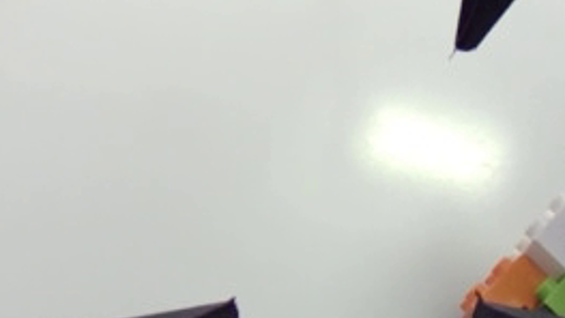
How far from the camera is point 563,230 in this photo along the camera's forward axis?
0.506 ft

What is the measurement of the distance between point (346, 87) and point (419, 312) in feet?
0.46

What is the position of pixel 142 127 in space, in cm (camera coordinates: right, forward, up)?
(-8.9, 30.1, 2.0)

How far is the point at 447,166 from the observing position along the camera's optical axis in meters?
0.25

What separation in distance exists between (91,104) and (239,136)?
0.12 meters

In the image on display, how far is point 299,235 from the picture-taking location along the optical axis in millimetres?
246

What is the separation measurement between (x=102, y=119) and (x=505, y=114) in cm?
25.5

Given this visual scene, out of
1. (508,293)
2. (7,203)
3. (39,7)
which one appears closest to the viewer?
(508,293)

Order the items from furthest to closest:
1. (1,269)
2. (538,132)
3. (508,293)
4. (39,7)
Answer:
1. (39,7)
2. (1,269)
3. (538,132)
4. (508,293)

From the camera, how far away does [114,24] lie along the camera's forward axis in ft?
1.19

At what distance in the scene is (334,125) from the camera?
276 mm

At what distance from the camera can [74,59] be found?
0.35 metres

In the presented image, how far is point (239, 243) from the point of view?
0.25 meters

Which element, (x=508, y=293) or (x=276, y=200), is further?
(x=276, y=200)

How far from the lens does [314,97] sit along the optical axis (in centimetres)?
28.8

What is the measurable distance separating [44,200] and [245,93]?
0.15 meters

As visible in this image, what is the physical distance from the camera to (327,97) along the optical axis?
28.6cm

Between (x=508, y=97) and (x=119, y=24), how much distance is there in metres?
0.29

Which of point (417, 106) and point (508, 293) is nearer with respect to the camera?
point (508, 293)

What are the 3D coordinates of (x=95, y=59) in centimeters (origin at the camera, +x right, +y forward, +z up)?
(-14.3, 34.6, 7.5)

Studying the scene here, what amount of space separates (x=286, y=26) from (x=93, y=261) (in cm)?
19.3

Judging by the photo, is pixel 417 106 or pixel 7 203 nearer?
pixel 417 106

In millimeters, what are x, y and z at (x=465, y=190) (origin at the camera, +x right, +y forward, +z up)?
(95, 241, -16)
